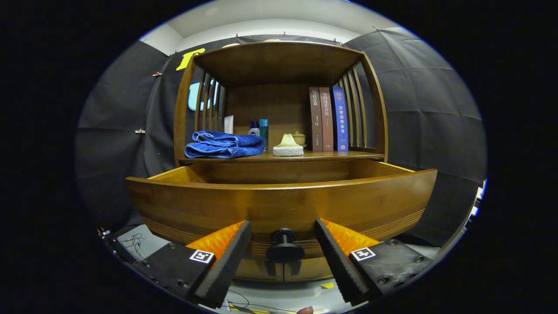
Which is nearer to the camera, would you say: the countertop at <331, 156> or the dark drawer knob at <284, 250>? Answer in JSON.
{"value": "dark drawer knob"}
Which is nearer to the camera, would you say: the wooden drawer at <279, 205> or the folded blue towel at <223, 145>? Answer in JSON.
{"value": "wooden drawer"}
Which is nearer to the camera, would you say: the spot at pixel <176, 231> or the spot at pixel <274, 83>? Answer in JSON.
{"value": "spot at pixel <176, 231>"}
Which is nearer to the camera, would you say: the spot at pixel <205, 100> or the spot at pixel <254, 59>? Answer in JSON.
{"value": "spot at pixel <254, 59>"}
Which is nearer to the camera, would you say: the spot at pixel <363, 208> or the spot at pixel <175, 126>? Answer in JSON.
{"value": "spot at pixel <363, 208>"}
